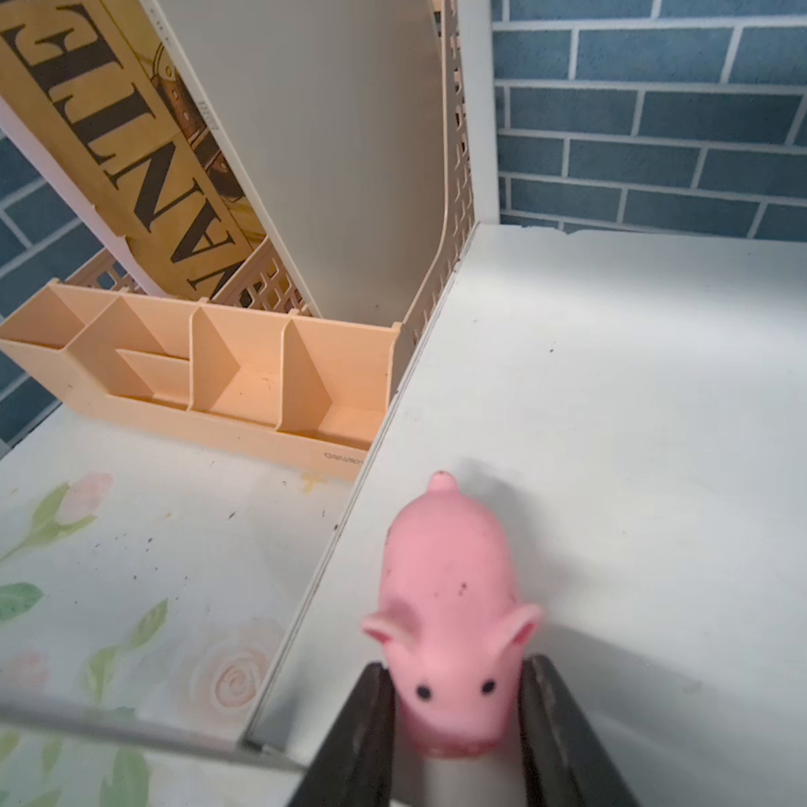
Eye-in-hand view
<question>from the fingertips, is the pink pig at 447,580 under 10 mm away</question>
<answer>Nope</answer>
